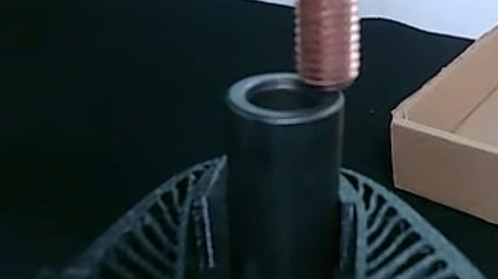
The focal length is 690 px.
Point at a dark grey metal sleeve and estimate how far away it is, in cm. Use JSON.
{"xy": [282, 122], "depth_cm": 10.1}
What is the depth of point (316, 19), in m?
0.104
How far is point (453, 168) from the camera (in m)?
0.317
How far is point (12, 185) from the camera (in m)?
0.369
